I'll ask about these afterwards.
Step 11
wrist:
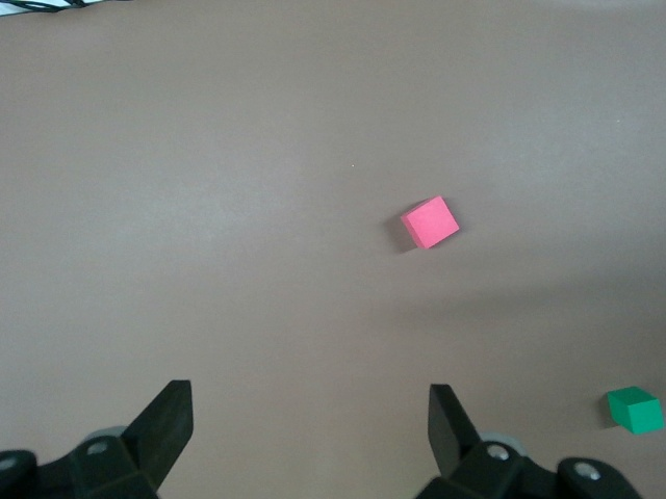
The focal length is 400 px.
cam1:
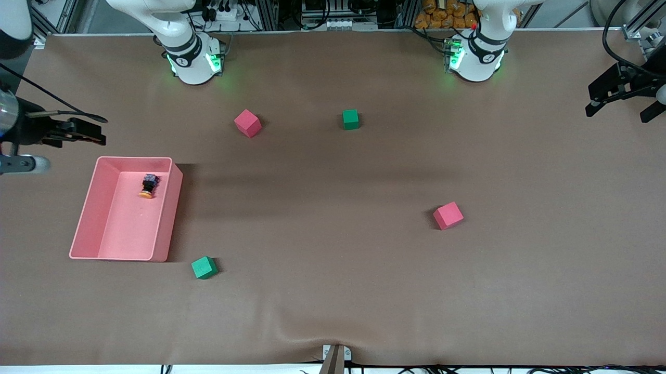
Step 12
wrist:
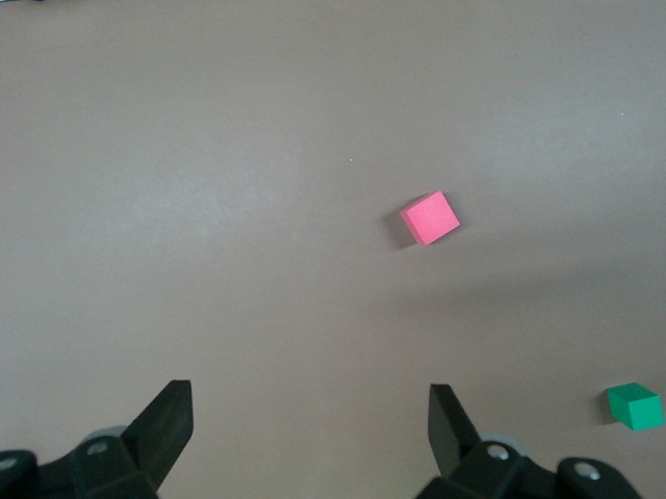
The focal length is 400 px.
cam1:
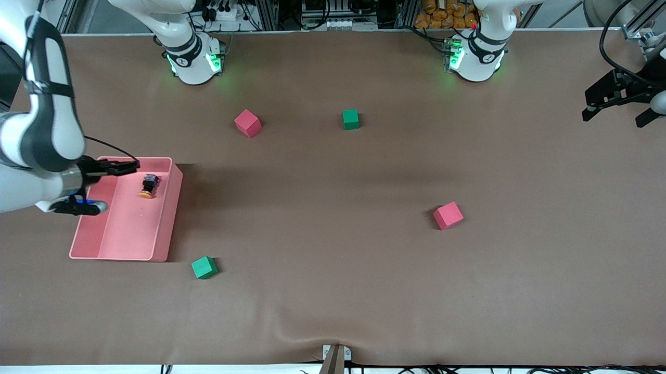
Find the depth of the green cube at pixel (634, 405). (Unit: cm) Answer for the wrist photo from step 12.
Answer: Approximately 62.5cm.
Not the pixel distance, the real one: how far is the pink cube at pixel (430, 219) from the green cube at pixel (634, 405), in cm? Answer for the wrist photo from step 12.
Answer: Approximately 43.9cm.
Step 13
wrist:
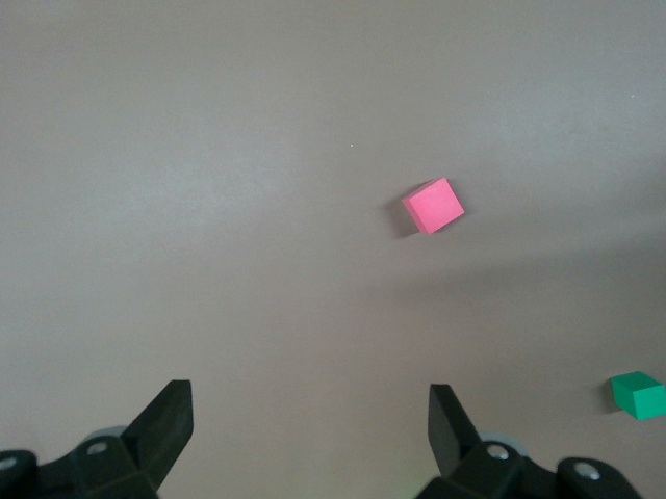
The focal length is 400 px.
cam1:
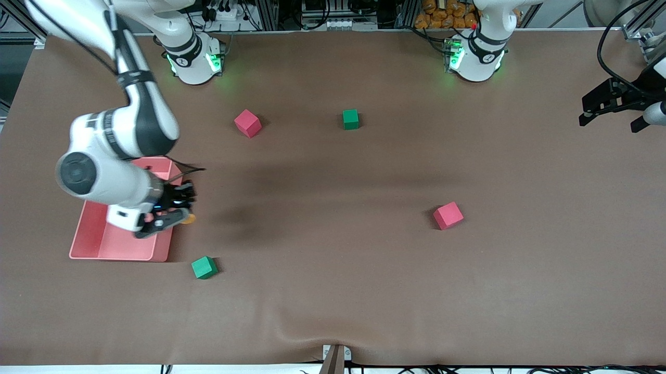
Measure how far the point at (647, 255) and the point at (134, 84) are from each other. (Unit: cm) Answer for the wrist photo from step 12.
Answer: Approximately 87.0cm.
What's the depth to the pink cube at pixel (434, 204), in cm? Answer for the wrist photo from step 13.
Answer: Approximately 57.1cm.
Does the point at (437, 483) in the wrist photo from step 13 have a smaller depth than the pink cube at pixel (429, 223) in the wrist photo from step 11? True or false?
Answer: True.
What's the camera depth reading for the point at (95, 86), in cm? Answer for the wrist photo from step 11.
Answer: Approximately 64.9cm.
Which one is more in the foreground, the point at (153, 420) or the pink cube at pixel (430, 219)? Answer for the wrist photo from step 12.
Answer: The point at (153, 420).
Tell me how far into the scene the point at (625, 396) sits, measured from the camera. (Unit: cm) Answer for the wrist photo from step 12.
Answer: Approximately 64.4cm.
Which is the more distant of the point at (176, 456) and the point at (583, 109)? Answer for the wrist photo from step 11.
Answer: The point at (583, 109).
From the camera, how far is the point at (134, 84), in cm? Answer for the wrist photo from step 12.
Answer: Approximately 63.0cm.
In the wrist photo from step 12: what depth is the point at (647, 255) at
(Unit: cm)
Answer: Approximately 65.4cm.
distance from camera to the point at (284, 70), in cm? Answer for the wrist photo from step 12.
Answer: Approximately 62.8cm.
